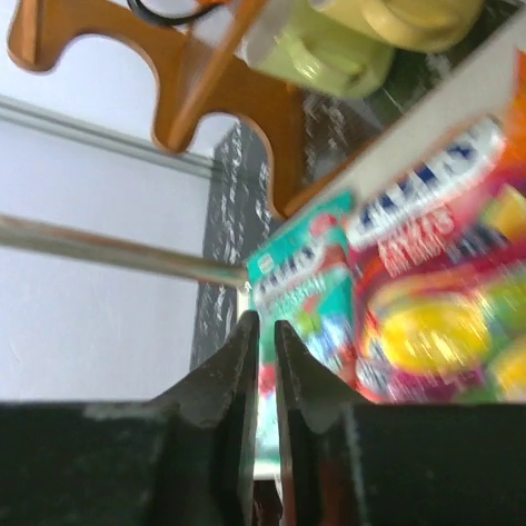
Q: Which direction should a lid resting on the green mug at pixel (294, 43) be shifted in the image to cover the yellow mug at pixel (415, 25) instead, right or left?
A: right
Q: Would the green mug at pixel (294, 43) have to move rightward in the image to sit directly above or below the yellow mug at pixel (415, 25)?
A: yes
